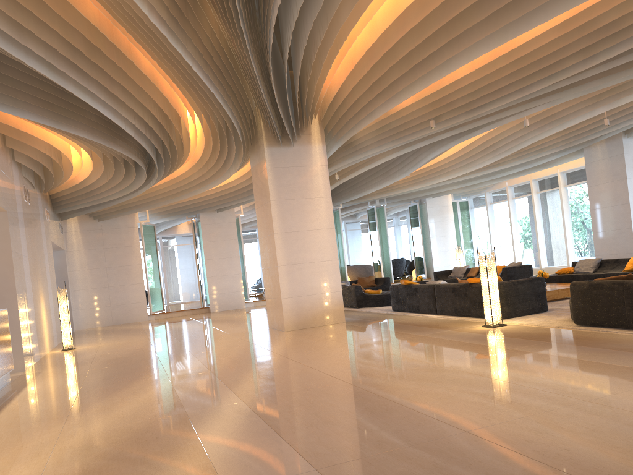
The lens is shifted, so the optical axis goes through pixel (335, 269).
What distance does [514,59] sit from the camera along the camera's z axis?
316 inches

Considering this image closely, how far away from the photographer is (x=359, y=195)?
19.7 metres

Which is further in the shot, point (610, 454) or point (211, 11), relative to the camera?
point (211, 11)

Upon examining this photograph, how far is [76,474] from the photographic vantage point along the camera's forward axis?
3442 mm

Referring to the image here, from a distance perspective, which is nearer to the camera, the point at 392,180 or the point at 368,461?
the point at 368,461

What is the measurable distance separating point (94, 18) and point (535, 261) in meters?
18.3

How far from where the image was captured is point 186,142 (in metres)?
12.2

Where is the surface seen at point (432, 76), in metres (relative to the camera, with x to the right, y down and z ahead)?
(1.35, -2.68, 7.62)

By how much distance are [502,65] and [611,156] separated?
740 centimetres

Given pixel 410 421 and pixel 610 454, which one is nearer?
pixel 610 454

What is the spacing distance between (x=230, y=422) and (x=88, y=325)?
51.6ft

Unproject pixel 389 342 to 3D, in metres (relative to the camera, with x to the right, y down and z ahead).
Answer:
(0.75, 1.01, 7.54)

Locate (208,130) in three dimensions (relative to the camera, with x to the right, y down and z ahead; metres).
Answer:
(-2.69, -2.95, 11.62)

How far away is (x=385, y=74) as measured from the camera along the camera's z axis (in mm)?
8062

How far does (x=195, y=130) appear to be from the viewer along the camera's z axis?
1154 centimetres

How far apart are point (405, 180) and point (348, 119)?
375 inches

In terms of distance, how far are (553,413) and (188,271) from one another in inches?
967

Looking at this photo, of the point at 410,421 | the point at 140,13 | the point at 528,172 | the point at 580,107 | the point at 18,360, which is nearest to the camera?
the point at 410,421

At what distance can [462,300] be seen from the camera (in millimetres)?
9364

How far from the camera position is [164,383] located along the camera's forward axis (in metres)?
6.34

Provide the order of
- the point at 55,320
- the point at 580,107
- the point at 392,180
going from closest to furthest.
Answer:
the point at 580,107 → the point at 55,320 → the point at 392,180

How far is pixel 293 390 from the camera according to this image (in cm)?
517

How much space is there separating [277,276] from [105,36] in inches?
206
